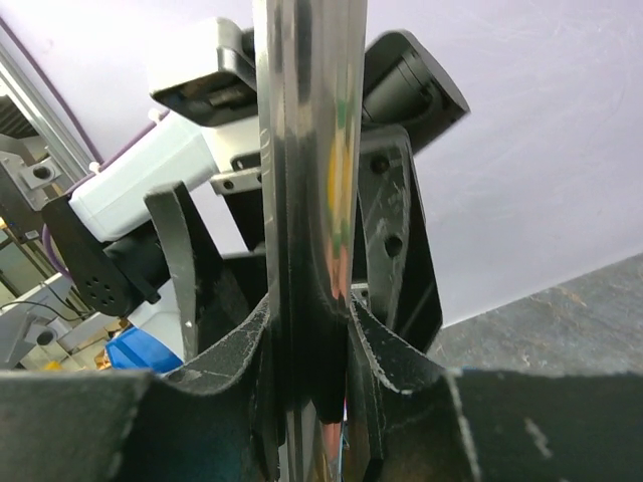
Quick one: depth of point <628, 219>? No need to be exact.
61 centimetres.
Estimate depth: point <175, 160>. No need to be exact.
30 centimetres.
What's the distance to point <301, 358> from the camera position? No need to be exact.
10 centimetres.
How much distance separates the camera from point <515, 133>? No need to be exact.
59 centimetres.
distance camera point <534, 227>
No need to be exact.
64 centimetres.
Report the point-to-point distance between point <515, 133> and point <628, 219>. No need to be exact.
23 centimetres.
